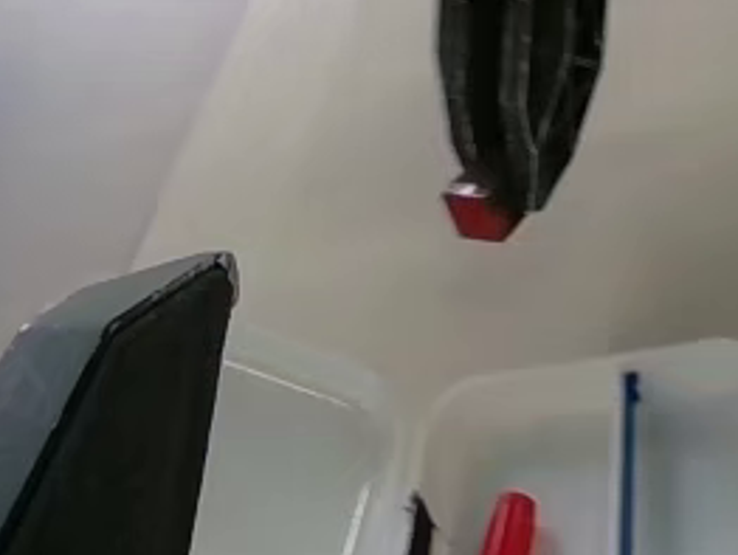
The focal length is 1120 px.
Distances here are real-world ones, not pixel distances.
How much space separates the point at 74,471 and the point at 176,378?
0.02 metres

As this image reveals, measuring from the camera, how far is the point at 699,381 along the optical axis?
260mm

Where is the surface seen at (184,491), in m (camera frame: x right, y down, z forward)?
(-0.014, 0.017, 0.091)

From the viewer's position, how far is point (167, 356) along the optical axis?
0.09 meters

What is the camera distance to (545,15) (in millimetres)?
257

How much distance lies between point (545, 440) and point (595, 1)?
0.351 ft

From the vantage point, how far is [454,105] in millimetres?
275

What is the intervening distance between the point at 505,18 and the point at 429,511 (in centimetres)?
11.8

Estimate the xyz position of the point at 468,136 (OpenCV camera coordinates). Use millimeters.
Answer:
(25, -35, 274)

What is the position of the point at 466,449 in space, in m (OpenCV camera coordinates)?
(0.024, 0.042, 0.275)

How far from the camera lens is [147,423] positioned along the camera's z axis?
0.08 meters

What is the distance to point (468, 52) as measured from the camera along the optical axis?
0.27m

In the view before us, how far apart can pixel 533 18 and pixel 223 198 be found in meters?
0.19

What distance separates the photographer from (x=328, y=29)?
1.617ft

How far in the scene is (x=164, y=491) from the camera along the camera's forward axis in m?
0.09

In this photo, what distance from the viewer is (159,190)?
1.471ft
